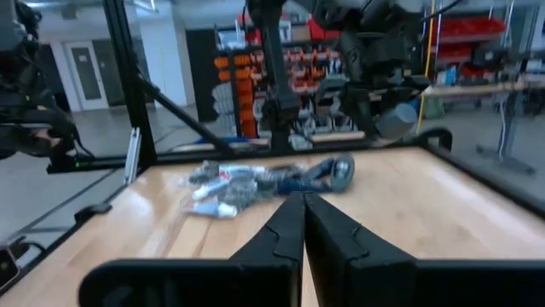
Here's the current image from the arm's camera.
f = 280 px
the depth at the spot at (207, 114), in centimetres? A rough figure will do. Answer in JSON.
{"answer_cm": 409}
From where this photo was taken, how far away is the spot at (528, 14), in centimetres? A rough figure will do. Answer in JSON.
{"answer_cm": 418}
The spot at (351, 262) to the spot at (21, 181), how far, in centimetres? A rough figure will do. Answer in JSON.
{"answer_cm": 433}
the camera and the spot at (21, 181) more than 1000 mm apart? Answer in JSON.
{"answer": true}
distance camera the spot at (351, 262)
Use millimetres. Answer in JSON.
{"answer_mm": 56}
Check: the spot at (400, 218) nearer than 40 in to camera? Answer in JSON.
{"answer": true}
